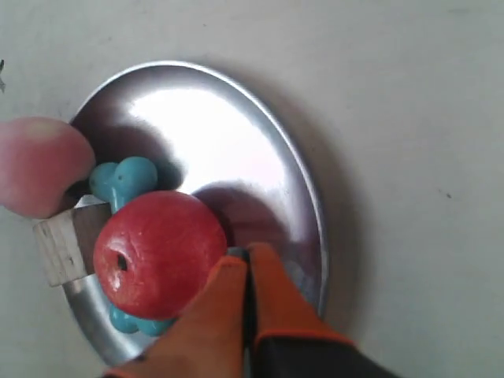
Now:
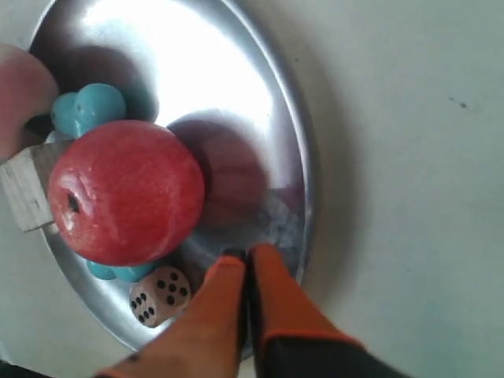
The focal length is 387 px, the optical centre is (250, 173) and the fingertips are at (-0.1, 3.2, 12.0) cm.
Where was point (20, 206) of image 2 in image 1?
[52, 262]
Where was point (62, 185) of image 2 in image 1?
[112, 246]
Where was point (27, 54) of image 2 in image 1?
[73, 129]
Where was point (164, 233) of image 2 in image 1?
[197, 290]
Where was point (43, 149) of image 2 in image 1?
[82, 211]
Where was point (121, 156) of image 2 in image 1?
[167, 223]
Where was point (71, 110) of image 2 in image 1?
[110, 179]
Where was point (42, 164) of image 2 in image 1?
[79, 224]
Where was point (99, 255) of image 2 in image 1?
[140, 309]
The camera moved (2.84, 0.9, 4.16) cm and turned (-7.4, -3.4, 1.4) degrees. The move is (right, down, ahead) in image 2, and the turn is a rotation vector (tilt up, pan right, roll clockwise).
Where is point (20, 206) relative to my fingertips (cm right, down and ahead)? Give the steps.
Match in image 1: (52, 262)
Lens distortion: small
Corrected for the turn = (52, 262) rotated by (7.4, 3.4, -1.4) degrees = (85, 213)
Shift in x = 85 - 20 = 65 px
Pixels from centre = 85 - 250 = -165 px
Depth = (focal length · move right - pixels from centre · move ahead) / shift = (387 · 2.84 - (-165) · 4.16) / 65 = (1099.08 - (-686.4)) / 65 = 1785.48 / 65 = 27.5 cm
Right of the camera ≈ -16.2 cm
Down from the camera ≈ 2.4 cm
From the fingertips = (right, down, depth) - fingertips = (-16.2, 2.4, 27.5) - (-0.1, 3.2, 12.0) = (-16.1, -0.8, 15.5) cm
Between the fingers? no
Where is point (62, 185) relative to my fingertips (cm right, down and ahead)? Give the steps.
Match in image 1: (112, 246)
Lens distortion: small
Corrected for the turn = (112, 246) rotated by (7.4, 3.4, -1.4) degrees = (141, 197)
Shift in x = 141 - 62 = 79 px
Pixels from centre = 141 - 250 = -109 px
Depth = (focal length · move right - pixels from centre · move ahead) / shift = (387 · 2.84 - (-109) · 4.16) / 79 = (1099.08 - (-453.44)) / 79 = 1552.52 / 79 = 19.7 cm
Right of the camera = (x - centre x) · depth / focal length = (62 - 250) · 19.7 / 387 = -9.6 cm
Down from the camera = (y - centre y) · depth / focal length = (185 - 173) · 19.7 / 387 = 0.6 cm
From the fingertips = (right, down, depth) - fingertips = (-9.6, 0.6, 19.7) - (-0.1, 3.2, 12.0) = (-9.5, -2.6, 7.7) cm
Between the fingers? no
